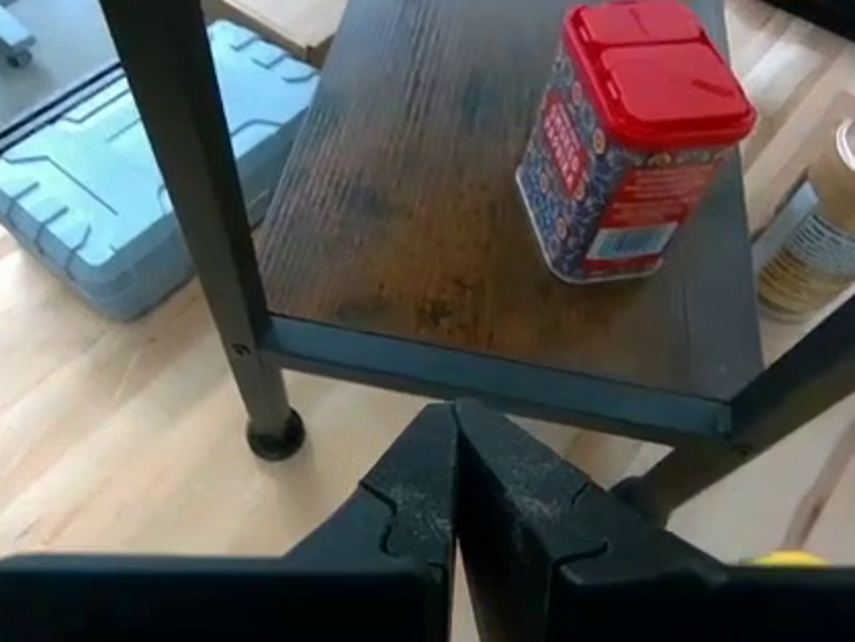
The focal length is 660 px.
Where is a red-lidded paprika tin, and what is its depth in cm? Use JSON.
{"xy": [645, 113], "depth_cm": 20.1}
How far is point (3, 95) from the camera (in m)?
1.592
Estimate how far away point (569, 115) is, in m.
0.232
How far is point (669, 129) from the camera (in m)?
0.200
